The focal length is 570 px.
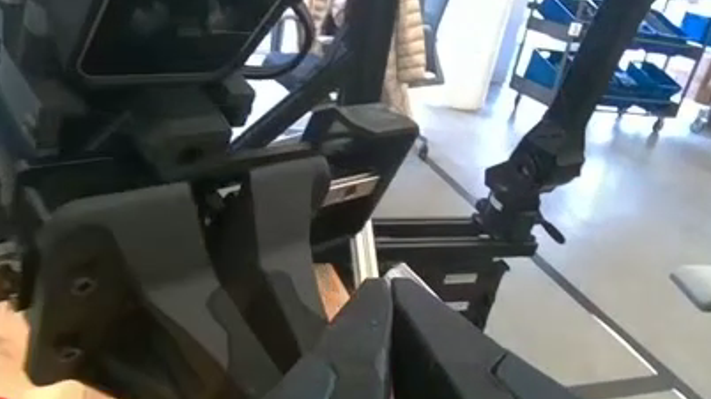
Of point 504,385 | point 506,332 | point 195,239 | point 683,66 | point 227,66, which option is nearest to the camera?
point 504,385

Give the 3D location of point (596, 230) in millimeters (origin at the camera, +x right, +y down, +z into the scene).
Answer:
(1260, 162, 3012)

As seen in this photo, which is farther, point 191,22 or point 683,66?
point 683,66

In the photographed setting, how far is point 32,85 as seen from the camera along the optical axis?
13.3 centimetres

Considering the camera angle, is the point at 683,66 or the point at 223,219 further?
the point at 683,66

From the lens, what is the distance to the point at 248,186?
14.3 cm

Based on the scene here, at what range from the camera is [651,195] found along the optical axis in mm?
3654

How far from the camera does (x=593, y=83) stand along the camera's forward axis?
63.6cm

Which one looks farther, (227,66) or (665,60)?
(665,60)

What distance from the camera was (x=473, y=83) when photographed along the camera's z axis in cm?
439.8

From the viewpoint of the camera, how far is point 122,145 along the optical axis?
0.140 meters

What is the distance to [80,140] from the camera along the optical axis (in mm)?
136

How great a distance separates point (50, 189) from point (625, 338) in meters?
2.293

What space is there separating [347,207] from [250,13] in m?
0.088

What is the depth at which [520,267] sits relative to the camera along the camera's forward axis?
2.505 m

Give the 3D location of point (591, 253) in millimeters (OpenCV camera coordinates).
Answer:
(1127, 258, 2754)

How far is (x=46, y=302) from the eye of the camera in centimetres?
11.6

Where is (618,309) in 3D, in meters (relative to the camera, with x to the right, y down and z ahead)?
(1.050, 0.443, 2.301)

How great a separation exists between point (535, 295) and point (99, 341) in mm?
2326

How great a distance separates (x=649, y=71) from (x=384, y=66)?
16.710 ft

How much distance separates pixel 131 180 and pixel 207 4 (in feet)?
0.149

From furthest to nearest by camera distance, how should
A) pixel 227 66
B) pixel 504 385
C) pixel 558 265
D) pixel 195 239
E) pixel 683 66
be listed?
pixel 683 66 > pixel 558 265 > pixel 227 66 > pixel 195 239 > pixel 504 385
